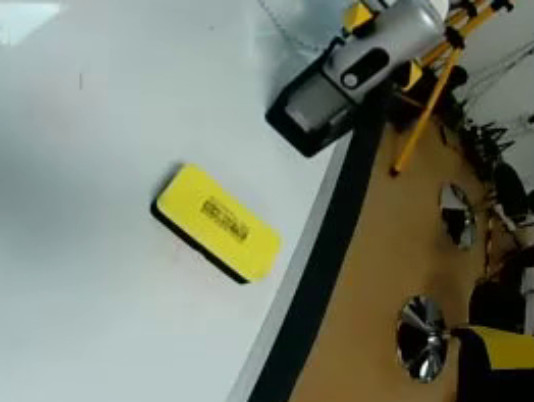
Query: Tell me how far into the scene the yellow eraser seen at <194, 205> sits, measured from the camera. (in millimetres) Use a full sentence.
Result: Relative to the camera, the yellow eraser seen at <194, 205> sits at a depth of 346 mm.
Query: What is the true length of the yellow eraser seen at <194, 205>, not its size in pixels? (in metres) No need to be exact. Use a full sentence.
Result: Along its longest axis, the yellow eraser seen at <194, 205> measures 0.11 m.
